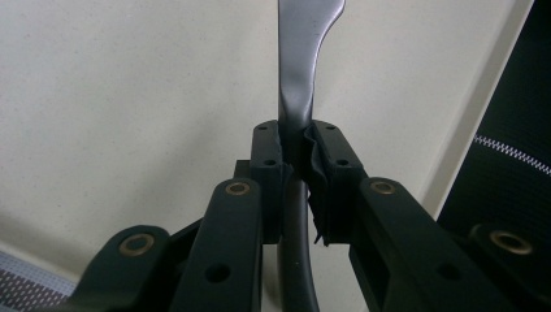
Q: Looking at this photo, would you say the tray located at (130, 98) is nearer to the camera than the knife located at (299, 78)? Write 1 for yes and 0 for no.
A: 0
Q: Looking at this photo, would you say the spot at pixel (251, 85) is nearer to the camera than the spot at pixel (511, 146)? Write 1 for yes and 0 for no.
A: 1
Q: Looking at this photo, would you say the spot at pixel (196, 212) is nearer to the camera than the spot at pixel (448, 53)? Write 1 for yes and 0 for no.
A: 1
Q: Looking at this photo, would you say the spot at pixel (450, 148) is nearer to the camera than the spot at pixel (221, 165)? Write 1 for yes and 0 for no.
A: 0
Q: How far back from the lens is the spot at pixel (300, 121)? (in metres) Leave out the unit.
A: 0.105
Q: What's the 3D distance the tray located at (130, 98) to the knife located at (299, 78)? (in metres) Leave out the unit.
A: 0.080
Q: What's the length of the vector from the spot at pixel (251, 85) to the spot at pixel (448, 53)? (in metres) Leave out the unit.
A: 0.147
